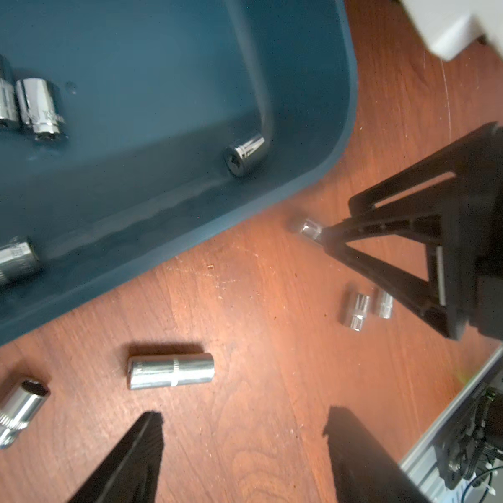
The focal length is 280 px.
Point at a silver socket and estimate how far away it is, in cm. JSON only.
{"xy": [168, 371], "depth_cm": 15.7}
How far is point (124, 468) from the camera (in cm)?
6.6
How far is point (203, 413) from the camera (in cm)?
18.7
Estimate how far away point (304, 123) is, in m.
0.165
